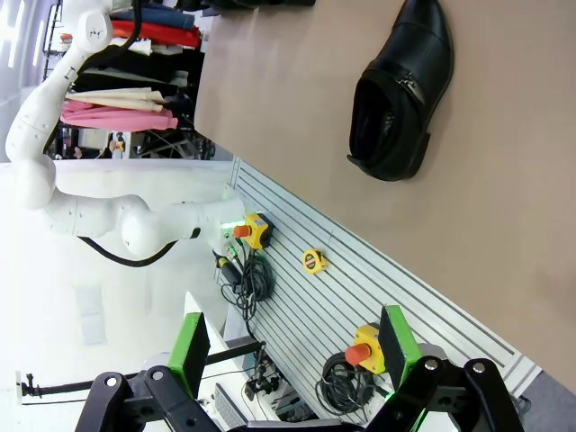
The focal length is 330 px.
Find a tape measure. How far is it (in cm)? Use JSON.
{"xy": [315, 263], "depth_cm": 77.5}
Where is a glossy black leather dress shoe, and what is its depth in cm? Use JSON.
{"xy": [402, 85], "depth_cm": 33.7}
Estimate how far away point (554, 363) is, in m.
0.26
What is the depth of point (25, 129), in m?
0.52
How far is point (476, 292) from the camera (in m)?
0.36
